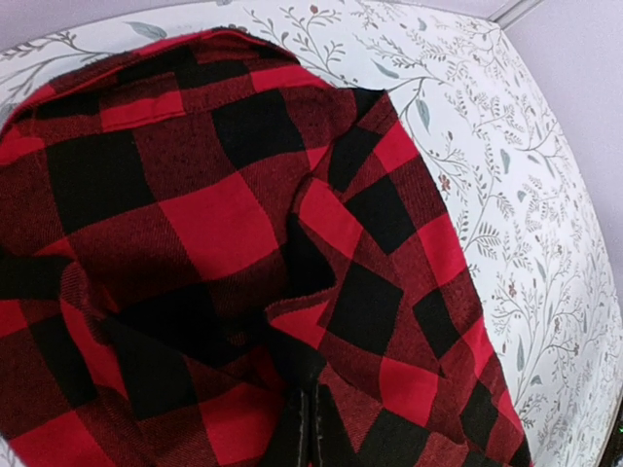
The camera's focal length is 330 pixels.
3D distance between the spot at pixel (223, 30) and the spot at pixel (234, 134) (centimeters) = 5.7
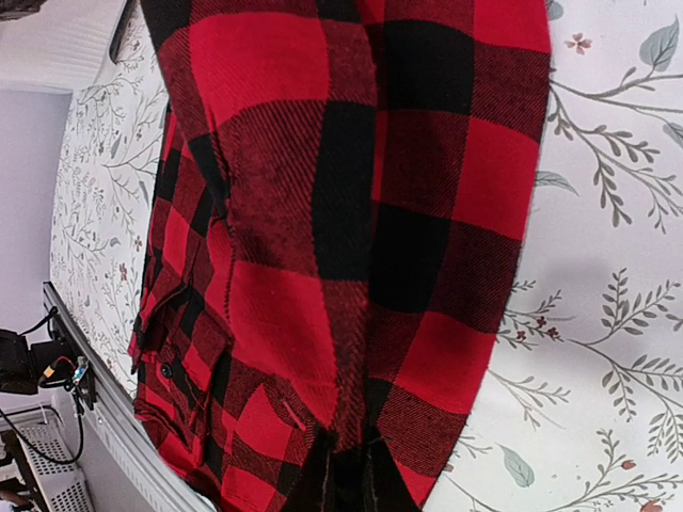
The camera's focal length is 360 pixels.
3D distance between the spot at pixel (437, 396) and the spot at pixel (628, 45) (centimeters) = 17.2
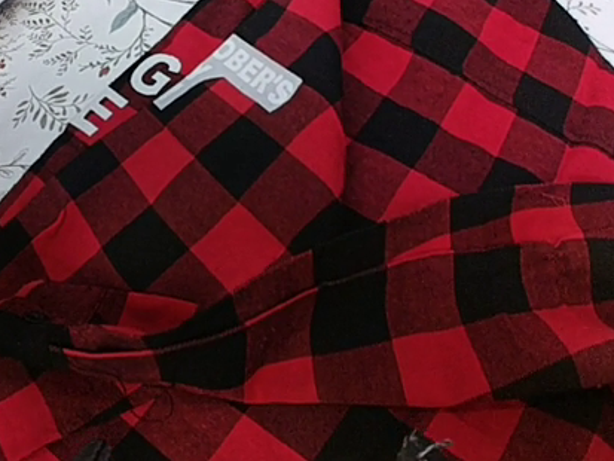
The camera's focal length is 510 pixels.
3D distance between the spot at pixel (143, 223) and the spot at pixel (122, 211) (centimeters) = 1.8
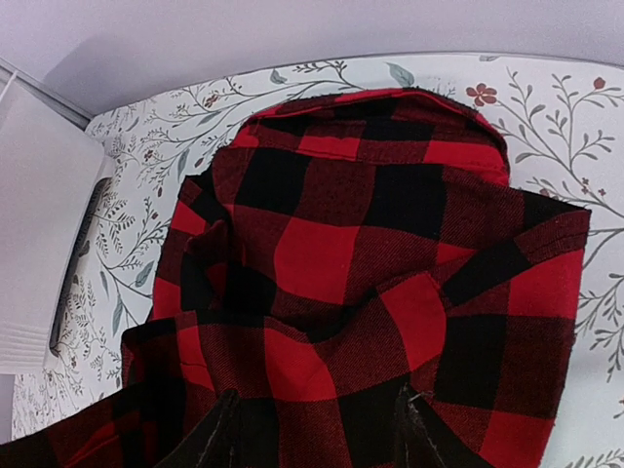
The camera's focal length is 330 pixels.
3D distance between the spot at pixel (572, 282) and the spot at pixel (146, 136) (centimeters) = 39.4
